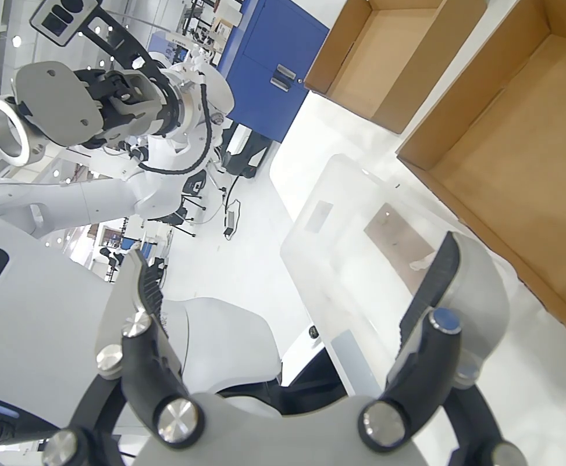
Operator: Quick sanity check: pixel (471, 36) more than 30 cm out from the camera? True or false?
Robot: true
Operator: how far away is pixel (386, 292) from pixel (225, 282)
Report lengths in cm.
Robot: The distance separating pixel (225, 282) and pixel (386, 292) is roughly 260.1 cm.
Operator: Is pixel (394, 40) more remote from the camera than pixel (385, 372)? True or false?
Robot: true
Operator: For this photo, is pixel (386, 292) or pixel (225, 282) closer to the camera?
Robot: Pixel (386, 292) and pixel (225, 282) differ in depth, and the closer of them is pixel (386, 292).
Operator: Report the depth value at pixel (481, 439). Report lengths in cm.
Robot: From the viewpoint of this photo, pixel (481, 439) is 6.4 cm away.
